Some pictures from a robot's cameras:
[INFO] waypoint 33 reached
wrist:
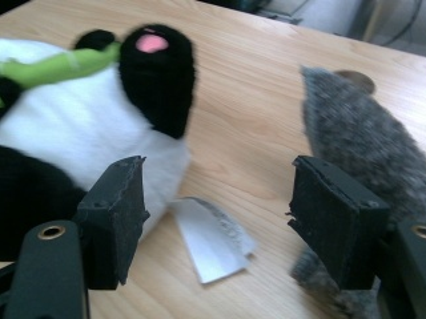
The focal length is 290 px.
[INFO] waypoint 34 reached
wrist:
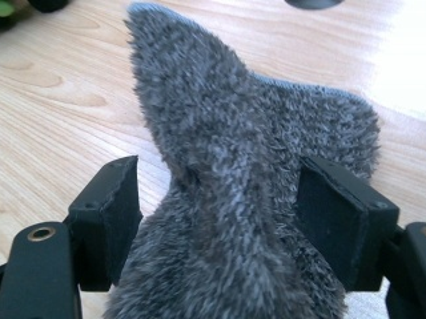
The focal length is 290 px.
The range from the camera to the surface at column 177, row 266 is 100 millimeters.
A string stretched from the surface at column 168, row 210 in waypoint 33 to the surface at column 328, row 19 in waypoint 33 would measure 1738 millimeters.
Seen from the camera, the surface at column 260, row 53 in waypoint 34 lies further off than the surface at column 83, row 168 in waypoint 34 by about 27 millimeters.
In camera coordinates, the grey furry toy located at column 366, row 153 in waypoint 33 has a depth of 169 millimeters.
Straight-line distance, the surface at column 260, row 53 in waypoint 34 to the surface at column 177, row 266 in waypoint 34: 158 millimeters.
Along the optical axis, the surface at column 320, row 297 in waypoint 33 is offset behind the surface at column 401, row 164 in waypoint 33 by 25 millimeters.
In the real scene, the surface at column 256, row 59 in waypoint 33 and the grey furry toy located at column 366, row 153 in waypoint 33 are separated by 217 millimeters, point to point.
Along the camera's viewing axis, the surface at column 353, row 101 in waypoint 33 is 176 millimeters out.
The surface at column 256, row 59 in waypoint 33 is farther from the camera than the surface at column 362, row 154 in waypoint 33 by 178 millimeters.
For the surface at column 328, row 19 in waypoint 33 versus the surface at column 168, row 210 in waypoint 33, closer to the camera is the surface at column 168, row 210 in waypoint 33.
